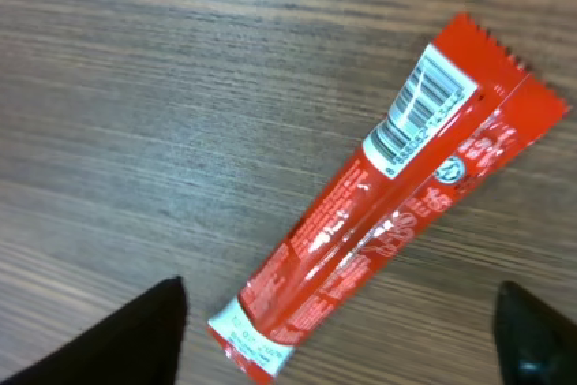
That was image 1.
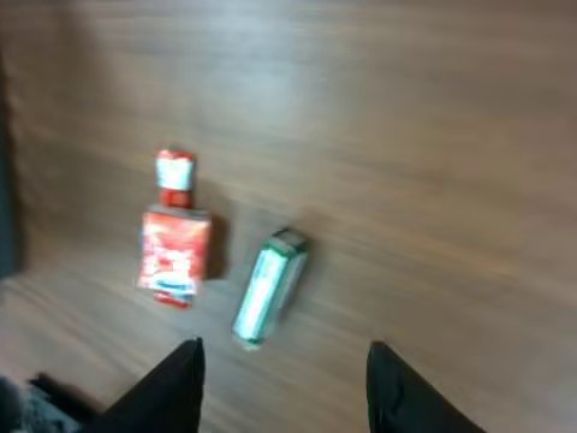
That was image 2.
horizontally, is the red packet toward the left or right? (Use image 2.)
left
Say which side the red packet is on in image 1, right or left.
right
